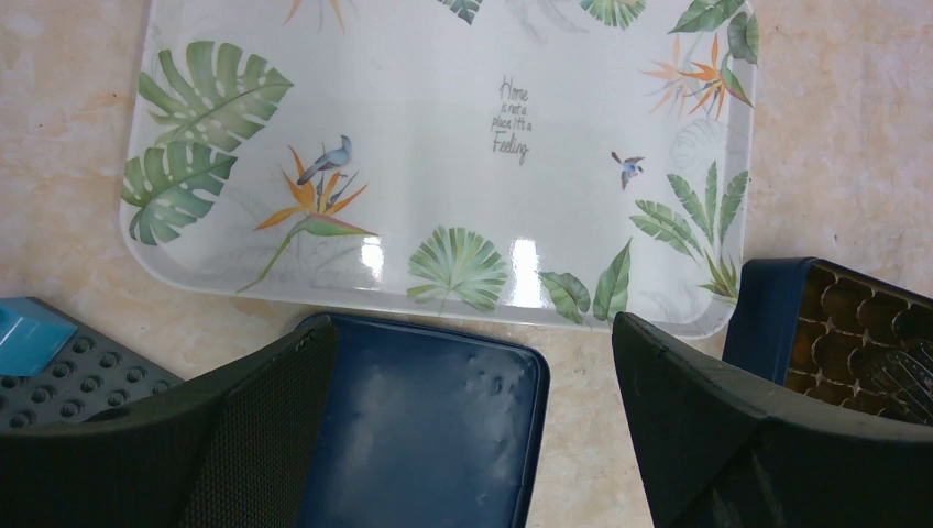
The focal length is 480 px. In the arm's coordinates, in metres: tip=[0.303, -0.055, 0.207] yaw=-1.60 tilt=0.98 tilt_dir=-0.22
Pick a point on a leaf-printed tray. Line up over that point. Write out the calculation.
Leaf-printed tray: at (461, 158)
Going straight down, the gripper lands at: (397, 314)
Gap right in the picture ≈ 0.043 m
Gap up in the picture ≈ 0.110 m
Picture right, in the arm's axes = (cos(yaw), sin(yaw)) = (cos(-1.60), sin(-1.60)) = (-0.029, -1.000)
Picture up, in the arm's axes = (-sin(yaw), cos(yaw)) = (1.000, -0.029)
Move = gap right × picture right + gap up × picture up = 0.043 × (-0.029, -1.000) + 0.110 × (1.000, -0.029) = (0.109, -0.046) m
Target = tip + move = (0.303, -0.055) + (0.109, -0.046) = (0.412, -0.101) m
Distance to move = √(0.109² + (-0.046)²) = 0.118 m
Lined up before moving (within 0.02 m)? 0.118 ≥ 0.02, so no
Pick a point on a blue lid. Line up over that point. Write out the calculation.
Blue lid: at (426, 450)
Going straight down, the gripper lands at: (397, 314)
Gap right in the picture ≈ 0.024 m
Gap up in the picture ≈ -0.096 m
Picture right, in the arm's axes = (cos(yaw), sin(yaw)) = (cos(-1.60), sin(-1.60)) = (-0.029, -1.000)
Picture up, in the arm's axes = (-sin(yaw), cos(yaw)) = (1.000, -0.029)
Move = gap right × picture right + gap up × picture up = 0.024 × (-0.029, -1.000) + (-0.096) × (1.000, -0.029) = (-0.097, -0.021) m
Target = tip + move = (0.303, -0.055) + (-0.097, -0.021) = (0.206, -0.076) m
Distance to move = √((-0.097)² + (-0.021)²) = 0.099 m
Lined up before moving (within 0.02 m)? 0.099 ≥ 0.02, so no
